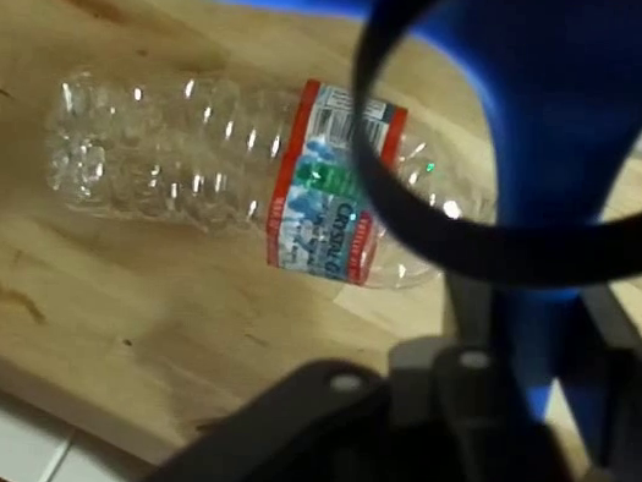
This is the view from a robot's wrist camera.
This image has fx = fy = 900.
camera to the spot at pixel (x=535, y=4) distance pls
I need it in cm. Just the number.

11

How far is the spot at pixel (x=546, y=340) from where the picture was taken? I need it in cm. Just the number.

15

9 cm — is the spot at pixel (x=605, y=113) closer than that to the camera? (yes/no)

no

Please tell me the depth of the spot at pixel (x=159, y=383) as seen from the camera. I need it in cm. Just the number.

50

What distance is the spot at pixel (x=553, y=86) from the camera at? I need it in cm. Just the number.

12

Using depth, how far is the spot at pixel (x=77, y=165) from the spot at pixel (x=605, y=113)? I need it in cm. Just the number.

28

